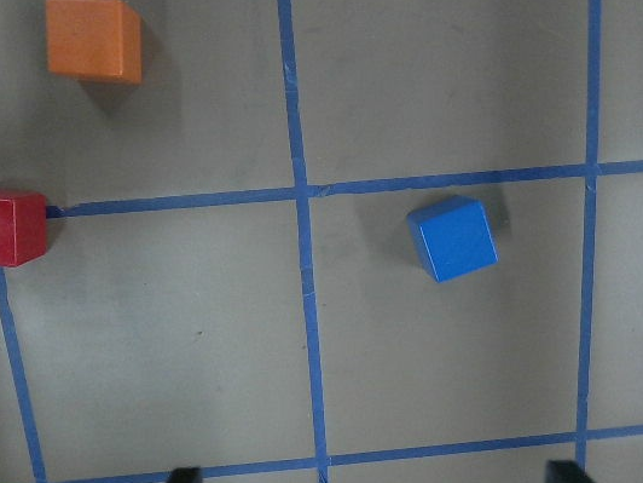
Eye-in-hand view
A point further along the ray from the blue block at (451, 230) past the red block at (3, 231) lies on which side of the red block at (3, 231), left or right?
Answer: left
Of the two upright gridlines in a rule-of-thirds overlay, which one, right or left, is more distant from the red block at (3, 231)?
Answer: right
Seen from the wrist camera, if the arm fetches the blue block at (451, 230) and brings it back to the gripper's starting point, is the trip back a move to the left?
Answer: yes
